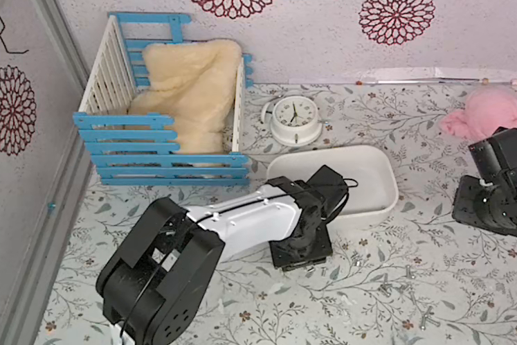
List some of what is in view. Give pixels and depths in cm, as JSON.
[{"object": "white round alarm clock", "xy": [293, 120], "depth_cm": 111.6}, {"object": "cream fluffy cloth", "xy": [210, 69], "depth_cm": 111.9}]
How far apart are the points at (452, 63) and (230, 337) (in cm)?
81.5
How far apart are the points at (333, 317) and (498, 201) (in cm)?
39.2
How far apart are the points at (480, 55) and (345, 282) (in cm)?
65.8
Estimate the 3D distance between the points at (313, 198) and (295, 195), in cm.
3.8
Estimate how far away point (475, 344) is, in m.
0.859
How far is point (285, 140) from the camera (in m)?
1.120
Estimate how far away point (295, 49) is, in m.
1.217
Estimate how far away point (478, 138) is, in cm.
63.1
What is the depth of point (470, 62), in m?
1.267
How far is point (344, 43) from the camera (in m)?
1.209
